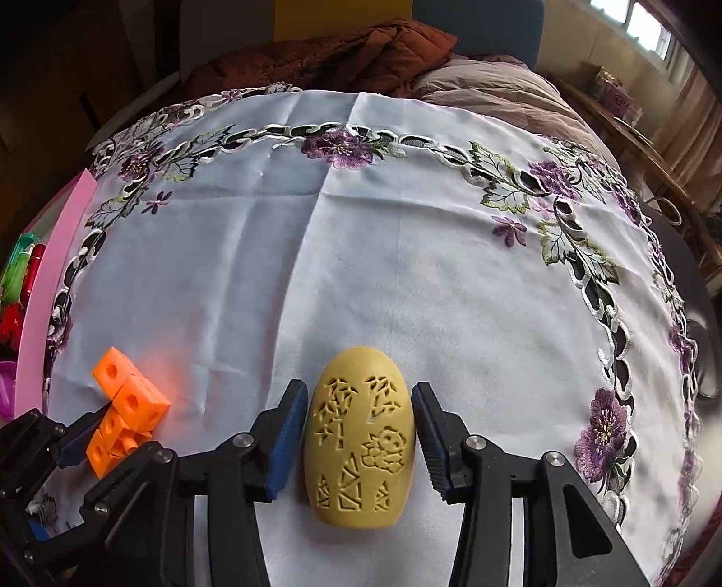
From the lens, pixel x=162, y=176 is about 18.0 cm away.
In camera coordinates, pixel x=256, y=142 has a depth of 19.6 cm.
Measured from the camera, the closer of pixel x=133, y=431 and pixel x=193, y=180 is pixel x=133, y=431.
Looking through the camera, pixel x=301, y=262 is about 14.7 cm away.
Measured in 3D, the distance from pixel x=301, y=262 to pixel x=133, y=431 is 12.4 cm.
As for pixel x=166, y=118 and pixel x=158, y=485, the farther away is pixel x=166, y=118.
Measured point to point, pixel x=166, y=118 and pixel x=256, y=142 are 20.1 cm apart.
